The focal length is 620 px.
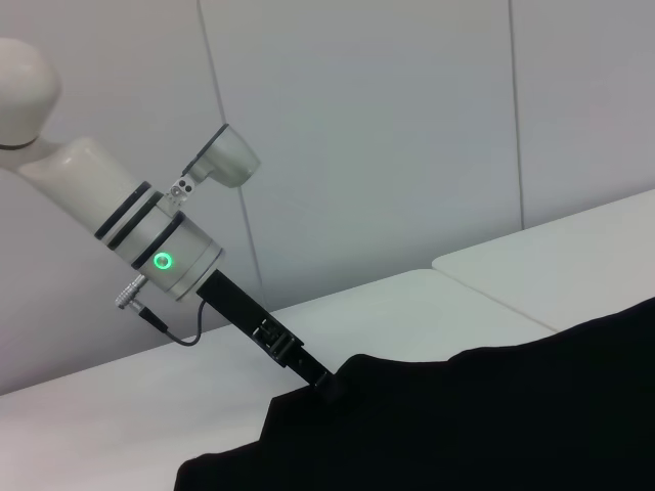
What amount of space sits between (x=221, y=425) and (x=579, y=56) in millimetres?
686

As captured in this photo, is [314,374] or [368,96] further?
[368,96]

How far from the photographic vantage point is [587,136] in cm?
91.5

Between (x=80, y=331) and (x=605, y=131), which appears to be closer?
(x=80, y=331)

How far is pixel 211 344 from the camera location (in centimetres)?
72.1

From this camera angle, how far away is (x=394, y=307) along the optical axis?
2.395 feet

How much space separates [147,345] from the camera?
795mm

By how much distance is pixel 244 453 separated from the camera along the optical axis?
0.498 metres

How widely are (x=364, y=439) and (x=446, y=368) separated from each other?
12.5 cm

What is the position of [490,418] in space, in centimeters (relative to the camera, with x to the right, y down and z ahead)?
(12.1, 13.3, 48.2)

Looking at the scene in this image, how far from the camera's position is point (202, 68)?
28.34 inches

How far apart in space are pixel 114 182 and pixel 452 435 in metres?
0.313

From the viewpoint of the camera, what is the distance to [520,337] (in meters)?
0.614

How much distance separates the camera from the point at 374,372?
0.582 metres

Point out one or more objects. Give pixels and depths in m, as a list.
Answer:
- pale wall (390,133): 0.818 m
- black shirt (491,420): 0.480 m

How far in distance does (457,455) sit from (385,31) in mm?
529

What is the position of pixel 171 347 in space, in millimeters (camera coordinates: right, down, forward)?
(-190, 118, 730)
